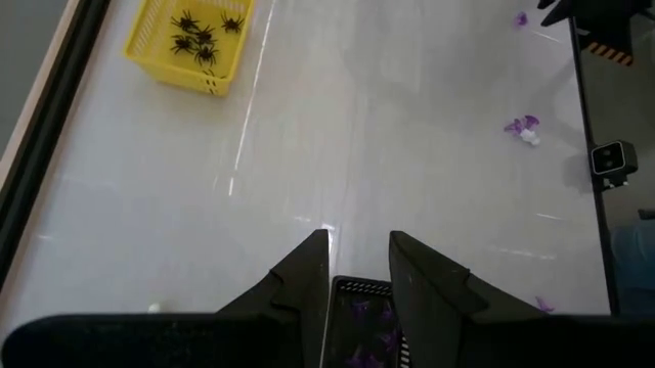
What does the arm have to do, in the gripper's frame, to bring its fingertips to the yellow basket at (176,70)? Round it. Roughly 17 centimeters to the left, 5 centimeters up and 27 centimeters forward.
